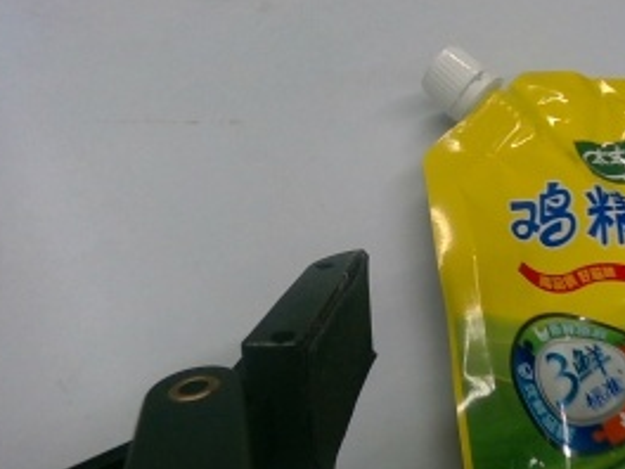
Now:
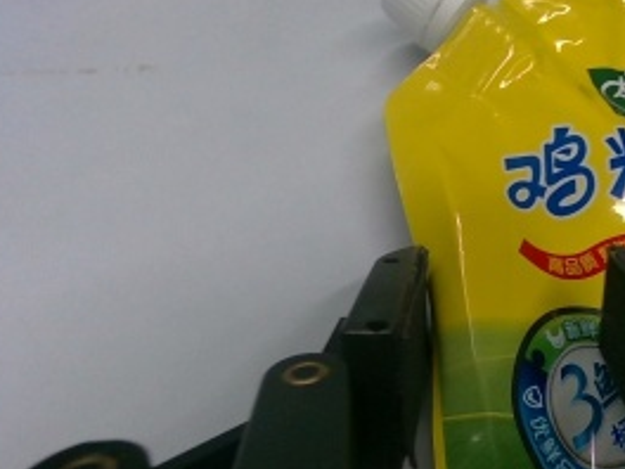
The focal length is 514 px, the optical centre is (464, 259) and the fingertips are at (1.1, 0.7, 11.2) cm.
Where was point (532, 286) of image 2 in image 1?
[526, 295]
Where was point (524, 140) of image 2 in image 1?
[525, 190]
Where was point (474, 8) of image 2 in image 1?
[492, 91]
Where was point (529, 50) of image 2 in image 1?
[531, 125]
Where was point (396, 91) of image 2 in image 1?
[432, 148]
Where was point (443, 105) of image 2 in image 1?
[466, 160]
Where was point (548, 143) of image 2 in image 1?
[542, 193]
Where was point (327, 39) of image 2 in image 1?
[376, 106]
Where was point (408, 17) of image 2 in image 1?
[443, 95]
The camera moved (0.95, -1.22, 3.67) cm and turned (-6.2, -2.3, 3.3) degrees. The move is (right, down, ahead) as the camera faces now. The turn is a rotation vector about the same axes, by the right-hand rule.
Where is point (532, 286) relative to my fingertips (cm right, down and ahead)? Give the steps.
Same point in image 1: (526, 295)
Lens distortion: small
With the camera's turn undone = (526, 295) rotated by (6.2, 2.3, -3.3) degrees = (547, 235)
Shift in y = 235 - 286 = -51 px
Pixels from centre = 235 - 259 = -24 px
Depth = (focal length × move down - pixels from centre × move ahead) / shift = (514 × (-1.22) - (-24) × 3.67) / (-51) = (-627.08 - (-88.08)) / (-51) = -539 / (-51) = 10.6 cm
Right of the camera = (x - centre x) × depth / focal length = (532 - 464) × 10.6 / 514 = 1.4 cm
Down from the camera = (y - centre y) × depth / focal length = (286 - 259) × 10.6 / 514 = 0.6 cm
From the fingertips = (right, down, depth) - fingertips = (1.4, 0.6, 10.6) - (1.1, 0.7, 11.2) = (0.3, -0.1, -0.6) cm
Would the fingertips close on that exact spot? yes
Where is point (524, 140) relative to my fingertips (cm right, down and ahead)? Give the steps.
Same point in image 1: (525, 190)
Lens distortion: small
With the camera's turn undone = (525, 190) rotated by (6.2, 2.3, -3.3) degrees = (542, 128)
Shift in x = 542 - 524 = 18 px
Pixels from centre = 542 - 464 = 78 px
Depth = (focal length × move right - pixels from centre × move ahead) / shift = (514 × 0.95 - 78 × 3.67) / 18 = (488.3 - 286.26) / 18 = 202.04 / 18 = 11.2 cm
Right of the camera = (x - centre x) × depth / focal length = (524 - 464) × 11.2 / 514 = 1.3 cm
Down from the camera = (y - centre y) × depth / focal length = (140 - 259) × 11.2 / 514 = -2.6 cm
From the fingertips = (right, down, depth) - fingertips = (1.3, -2.6, 11.2) - (1.1, 0.7, 11.2) = (0.2, -3.3, 0.0) cm
Would the fingertips close on that exact spot? no
